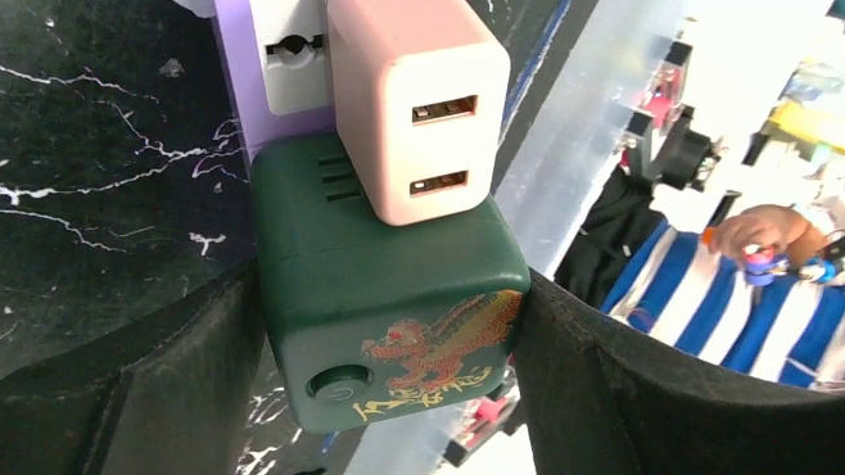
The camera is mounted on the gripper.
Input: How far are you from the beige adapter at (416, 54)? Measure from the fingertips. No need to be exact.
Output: roughly 3 inches
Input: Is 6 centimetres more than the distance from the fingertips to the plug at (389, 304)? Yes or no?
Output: yes
